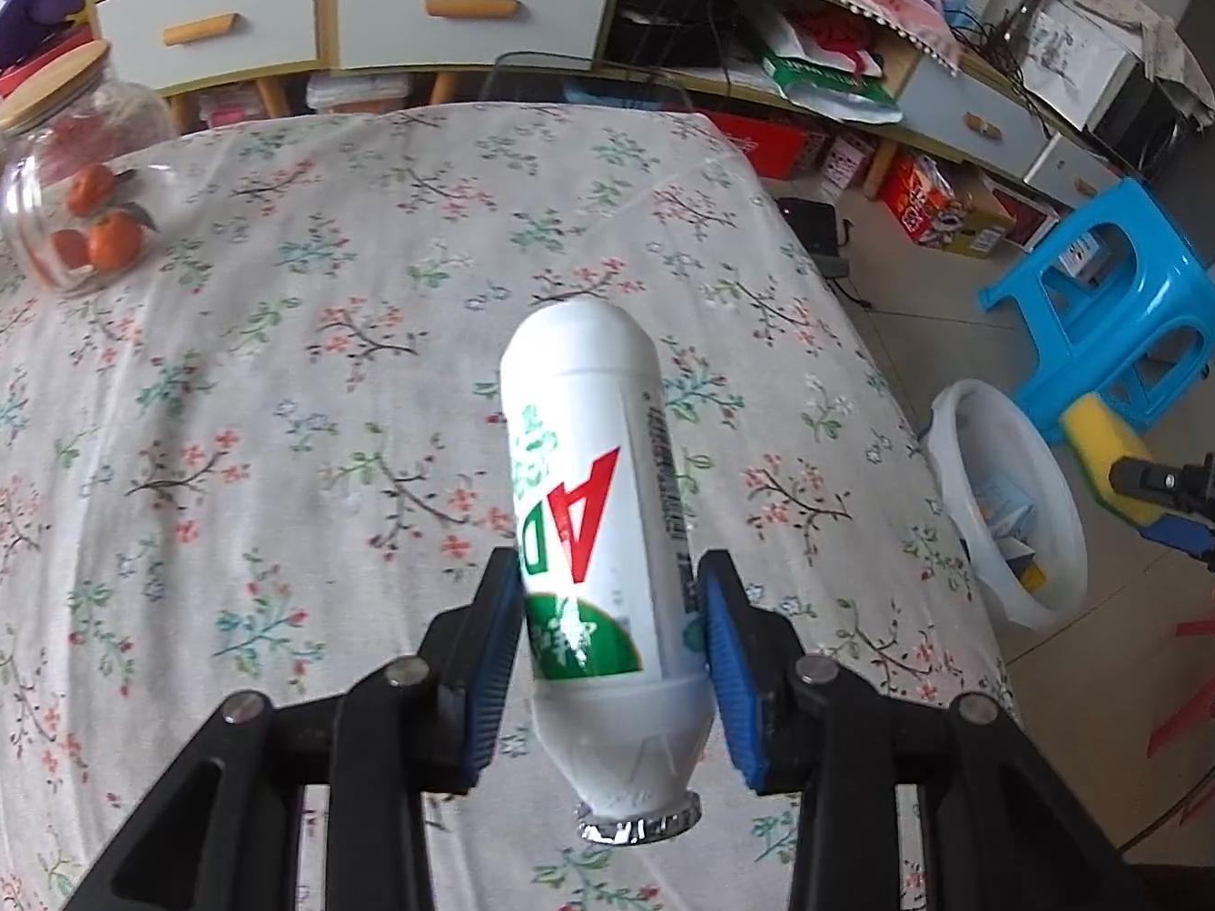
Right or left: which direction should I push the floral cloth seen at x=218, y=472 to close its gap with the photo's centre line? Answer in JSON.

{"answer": "right"}

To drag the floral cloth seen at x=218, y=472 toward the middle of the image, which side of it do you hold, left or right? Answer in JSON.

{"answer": "right"}

